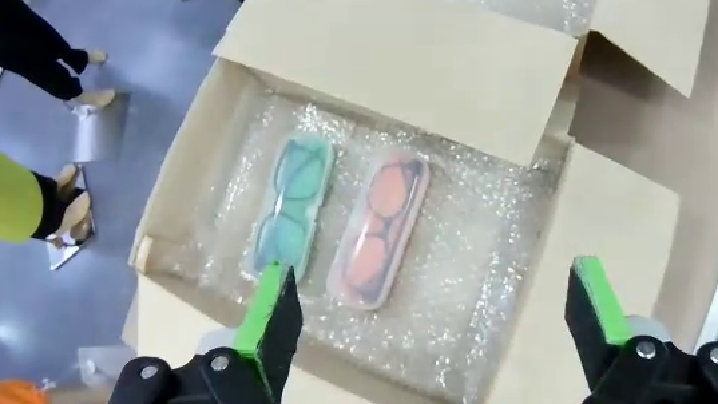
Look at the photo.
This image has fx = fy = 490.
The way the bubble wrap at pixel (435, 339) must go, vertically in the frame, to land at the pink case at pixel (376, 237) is up.
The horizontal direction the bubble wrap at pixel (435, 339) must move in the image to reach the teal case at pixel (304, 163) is left.
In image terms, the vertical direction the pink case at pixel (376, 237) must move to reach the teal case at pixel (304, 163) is up.
